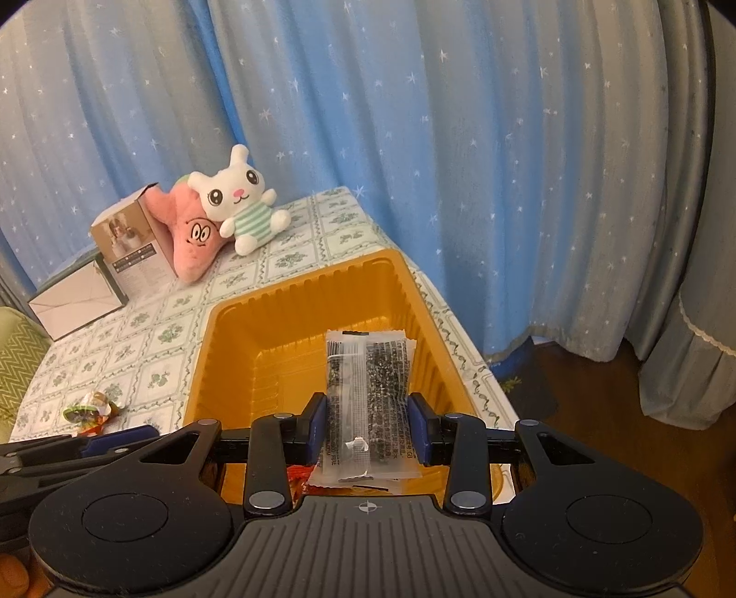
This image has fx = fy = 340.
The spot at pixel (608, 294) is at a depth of 883 millimeters.
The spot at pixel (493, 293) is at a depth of 941 millimeters.
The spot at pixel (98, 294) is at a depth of 553 millimeters.
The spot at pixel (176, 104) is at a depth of 570 millimeters.
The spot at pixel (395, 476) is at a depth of 128 millimeters.
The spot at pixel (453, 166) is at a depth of 744 millimeters.
